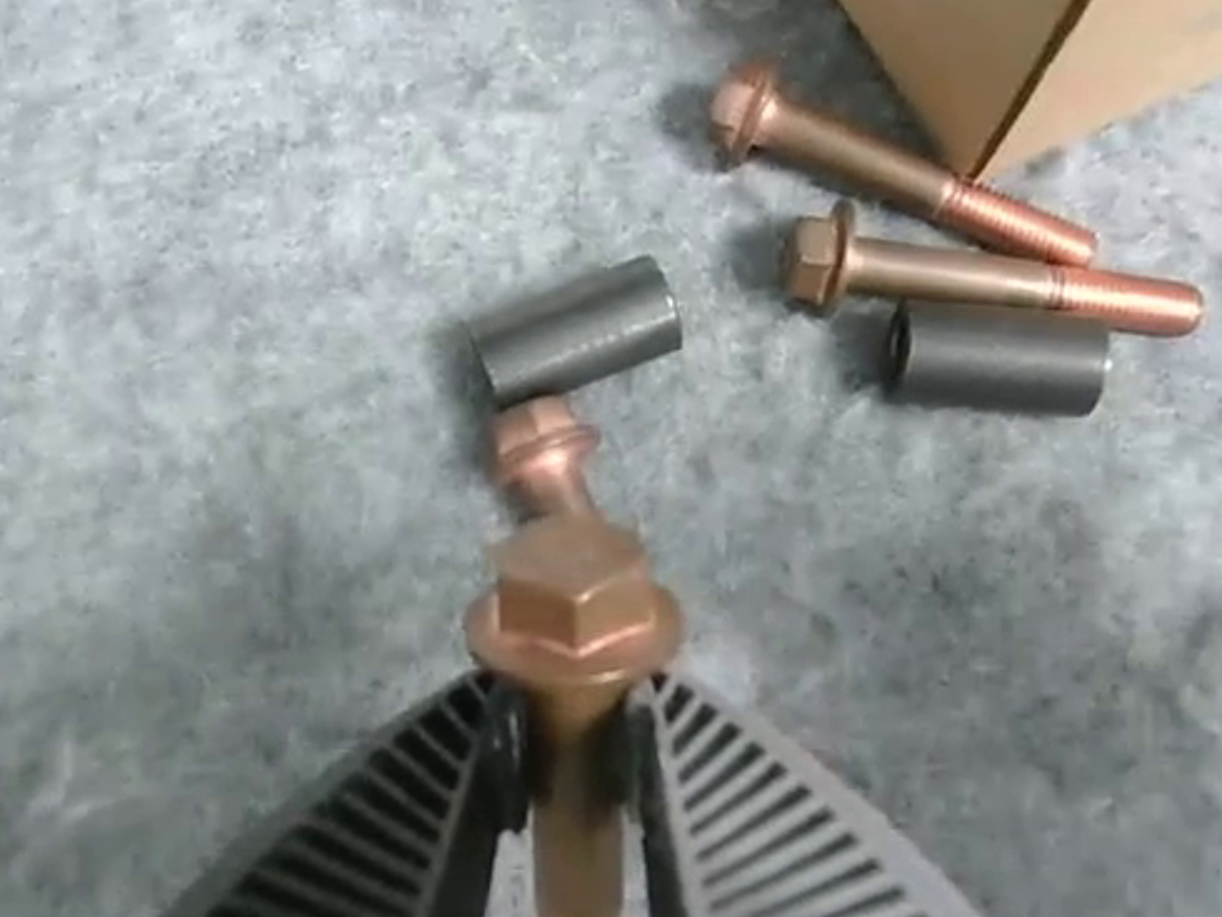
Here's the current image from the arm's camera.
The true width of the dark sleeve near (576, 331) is 1.8cm.
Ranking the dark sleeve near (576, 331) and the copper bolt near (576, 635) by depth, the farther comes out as the dark sleeve.
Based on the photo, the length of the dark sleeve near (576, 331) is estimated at 3.5cm.
